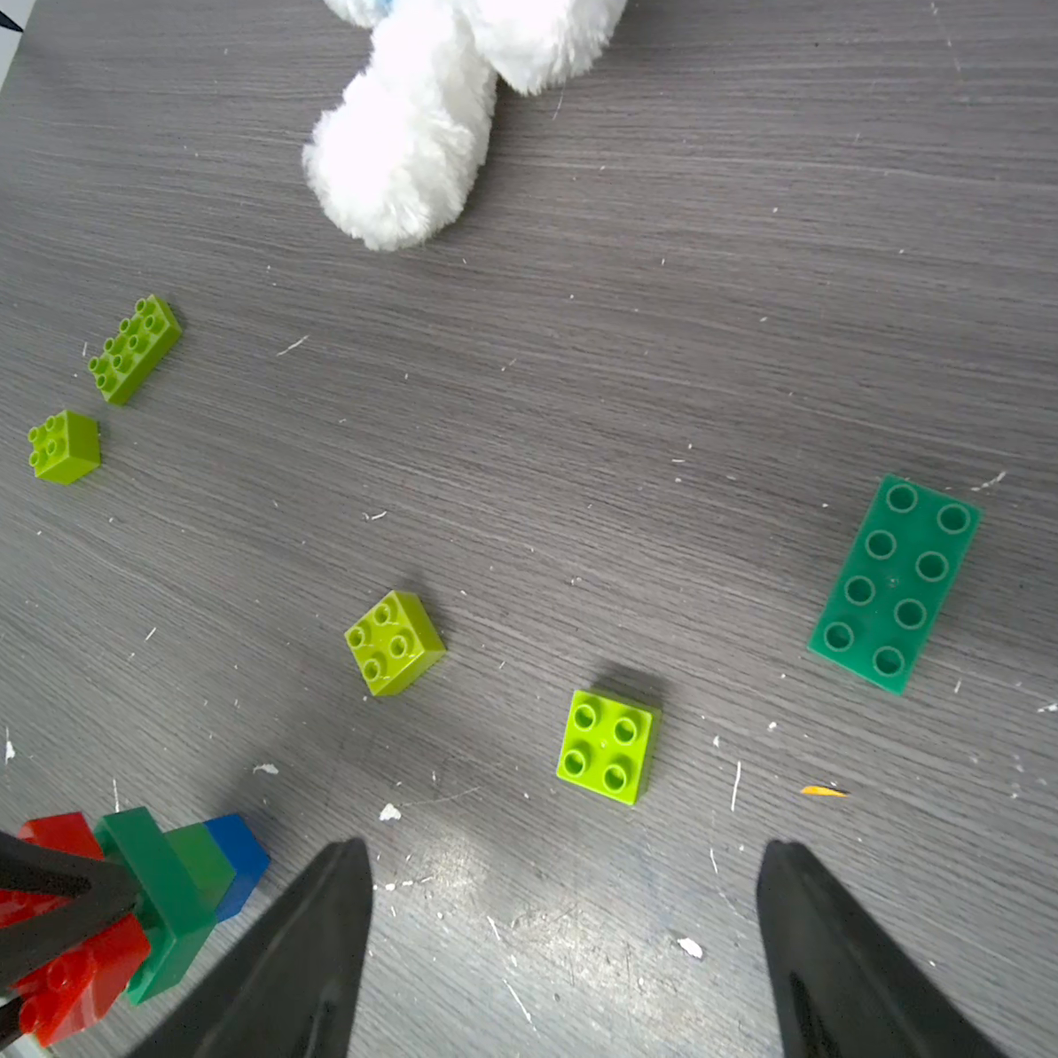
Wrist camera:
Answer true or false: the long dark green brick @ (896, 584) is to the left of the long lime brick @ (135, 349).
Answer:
False
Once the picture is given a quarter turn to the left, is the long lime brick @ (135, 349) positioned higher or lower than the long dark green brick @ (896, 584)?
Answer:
Lower
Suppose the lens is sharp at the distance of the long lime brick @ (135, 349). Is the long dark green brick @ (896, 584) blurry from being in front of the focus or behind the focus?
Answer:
In front of the focus
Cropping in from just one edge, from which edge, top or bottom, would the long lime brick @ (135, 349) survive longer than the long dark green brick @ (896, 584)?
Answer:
Bottom
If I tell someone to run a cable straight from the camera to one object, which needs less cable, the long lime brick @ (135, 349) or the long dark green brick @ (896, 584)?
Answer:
The long dark green brick
